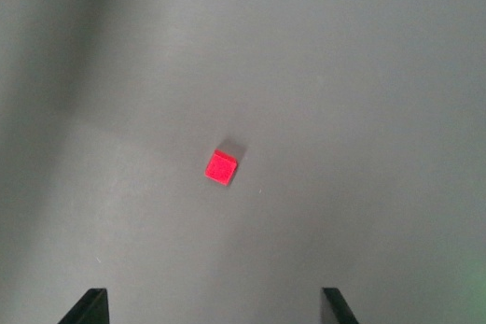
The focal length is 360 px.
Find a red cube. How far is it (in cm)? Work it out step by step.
Location: (221, 168)
Edges: (215, 180), (227, 154)
Span in pixels = sqrt((227 - 215)^2 + (180 - 154)^2) = 29 px
True span ≈ 4.3 cm
Distance from the camera = focal length * true span / span in pixels = 360 * 4.3 / 29 = 53.4 cm
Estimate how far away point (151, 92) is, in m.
0.530
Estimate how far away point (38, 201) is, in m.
0.570
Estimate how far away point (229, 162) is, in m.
0.537
